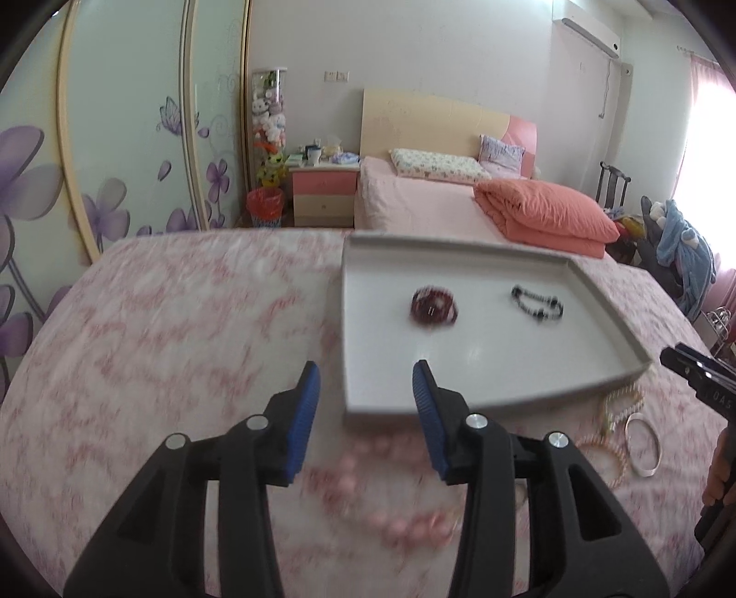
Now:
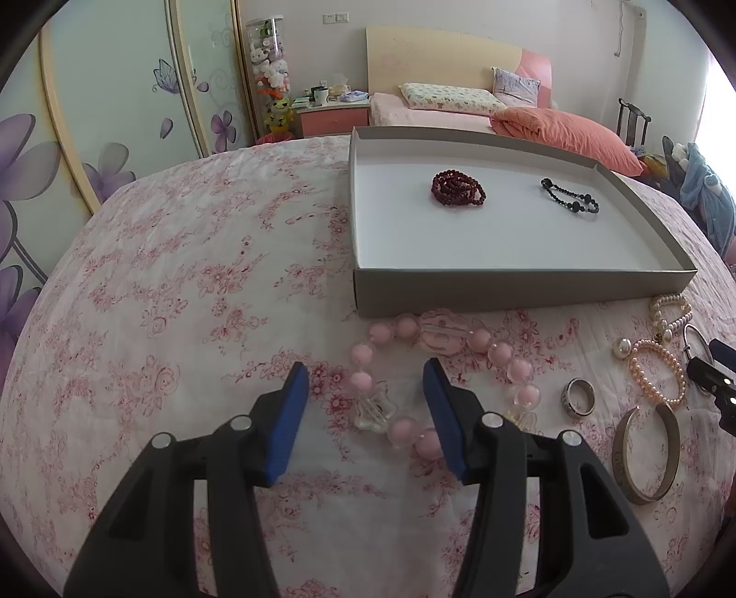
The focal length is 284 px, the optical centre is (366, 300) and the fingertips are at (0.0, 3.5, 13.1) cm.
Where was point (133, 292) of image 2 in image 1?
[143, 376]
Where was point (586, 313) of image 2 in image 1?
[533, 422]
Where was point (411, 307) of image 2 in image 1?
[386, 430]
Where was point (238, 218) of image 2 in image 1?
[238, 320]
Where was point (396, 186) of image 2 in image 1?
[379, 302]
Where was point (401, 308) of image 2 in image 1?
[378, 432]
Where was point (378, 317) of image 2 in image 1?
[360, 435]
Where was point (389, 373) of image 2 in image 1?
[367, 478]
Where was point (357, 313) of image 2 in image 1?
[344, 430]
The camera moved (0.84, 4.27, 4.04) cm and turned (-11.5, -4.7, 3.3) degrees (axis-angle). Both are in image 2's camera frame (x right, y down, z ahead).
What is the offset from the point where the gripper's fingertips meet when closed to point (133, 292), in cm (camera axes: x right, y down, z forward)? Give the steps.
In image 1: (143, 376)
Lens distortion: too large to triangulate
Depth ≈ 16.4 cm
Right of the camera ≈ -18.1 cm
Down from the camera ≈ -0.6 cm
Offset = (right, down, depth) - fingertips = (-18.1, -0.6, 16.4) - (0.0, 3.5, 13.1) = (-18.1, -4.1, 3.3) cm
Would the fingertips close on that exact spot? no
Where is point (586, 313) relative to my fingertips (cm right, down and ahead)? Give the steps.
In image 1: (533, 422)
Lens distortion: too large to triangulate
Depth ≈ 14.2 cm
Right of the camera ≈ 14.2 cm
Down from the camera ≈ 0.9 cm
Offset = (right, down, depth) - fingertips = (14.2, 0.9, 14.2) - (0.0, 3.5, 13.1) = (14.2, -2.6, 1.1) cm
Would the fingertips close on that exact spot? no
